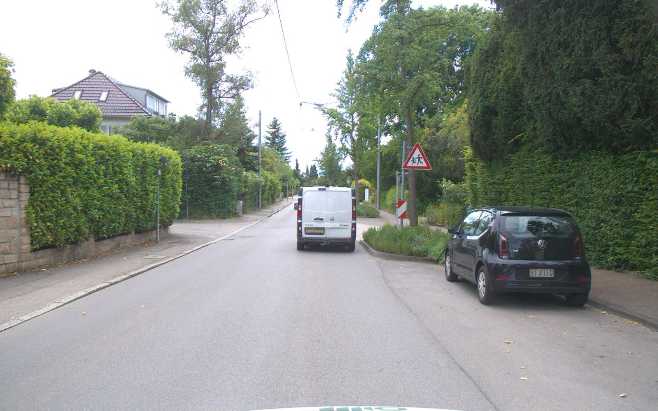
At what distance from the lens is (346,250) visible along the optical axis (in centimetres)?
1732

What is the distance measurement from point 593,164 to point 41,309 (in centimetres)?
1093

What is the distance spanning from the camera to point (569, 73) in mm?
11277

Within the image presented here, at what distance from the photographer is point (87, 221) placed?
13381 millimetres

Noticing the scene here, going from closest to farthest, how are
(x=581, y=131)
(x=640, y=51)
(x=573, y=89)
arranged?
(x=640, y=51) < (x=573, y=89) < (x=581, y=131)

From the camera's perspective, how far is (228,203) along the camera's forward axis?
3649 cm

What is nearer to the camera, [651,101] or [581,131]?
[651,101]

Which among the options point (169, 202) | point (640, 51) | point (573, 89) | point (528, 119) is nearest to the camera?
point (640, 51)

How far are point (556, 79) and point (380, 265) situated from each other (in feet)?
18.3

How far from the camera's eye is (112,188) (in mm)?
14925

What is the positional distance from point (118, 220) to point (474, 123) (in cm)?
1169

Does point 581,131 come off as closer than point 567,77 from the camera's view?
No

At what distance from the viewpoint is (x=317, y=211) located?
16333mm

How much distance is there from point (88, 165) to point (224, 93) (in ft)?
83.7

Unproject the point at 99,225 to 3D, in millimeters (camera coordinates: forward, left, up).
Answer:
(14442, 6140, -591)

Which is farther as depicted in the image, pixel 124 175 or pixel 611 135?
pixel 124 175

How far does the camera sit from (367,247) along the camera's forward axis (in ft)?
60.1

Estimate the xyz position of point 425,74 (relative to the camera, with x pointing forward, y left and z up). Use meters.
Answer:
(14.66, -2.41, 3.23)

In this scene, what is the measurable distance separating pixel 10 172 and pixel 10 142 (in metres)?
0.56

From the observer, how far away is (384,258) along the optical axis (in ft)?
49.9

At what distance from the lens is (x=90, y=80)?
46056 mm

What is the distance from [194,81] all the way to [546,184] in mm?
26497

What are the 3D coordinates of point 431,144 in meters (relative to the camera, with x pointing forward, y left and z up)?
(40.41, -7.10, 4.05)
